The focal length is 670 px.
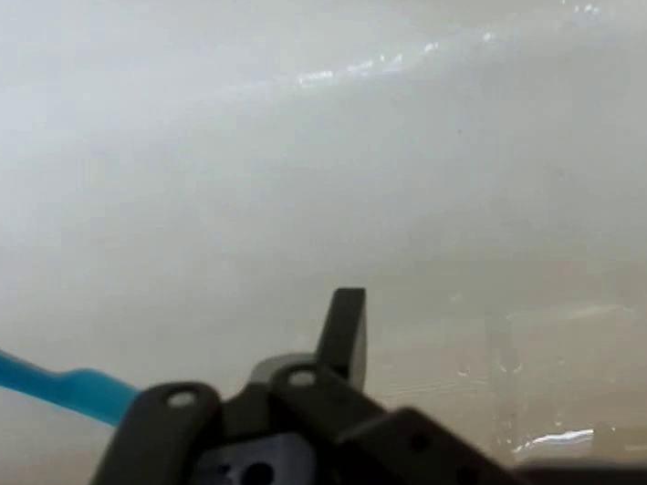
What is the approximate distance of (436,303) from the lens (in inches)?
12.44

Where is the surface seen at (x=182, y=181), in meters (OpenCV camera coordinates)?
(-0.067, -0.029, 0.334)

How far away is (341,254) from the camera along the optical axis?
32.2 cm

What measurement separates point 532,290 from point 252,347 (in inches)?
5.56

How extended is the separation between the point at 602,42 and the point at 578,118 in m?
0.034

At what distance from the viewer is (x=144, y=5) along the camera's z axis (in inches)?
12.73

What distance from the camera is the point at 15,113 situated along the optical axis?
0.348 m

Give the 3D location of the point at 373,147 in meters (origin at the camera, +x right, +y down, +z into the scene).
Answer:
(0.024, -0.044, 0.308)

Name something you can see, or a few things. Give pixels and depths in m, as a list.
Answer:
- blue utensil (6, 366): 0.371 m

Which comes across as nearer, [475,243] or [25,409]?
[475,243]

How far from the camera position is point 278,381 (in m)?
0.116

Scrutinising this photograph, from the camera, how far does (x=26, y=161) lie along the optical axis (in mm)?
352

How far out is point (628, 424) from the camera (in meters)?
0.305

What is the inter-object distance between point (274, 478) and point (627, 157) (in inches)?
9.11

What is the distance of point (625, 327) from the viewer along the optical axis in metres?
0.297

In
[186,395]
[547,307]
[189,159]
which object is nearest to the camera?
[186,395]

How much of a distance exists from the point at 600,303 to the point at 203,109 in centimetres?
20.7

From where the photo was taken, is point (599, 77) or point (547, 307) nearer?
point (599, 77)
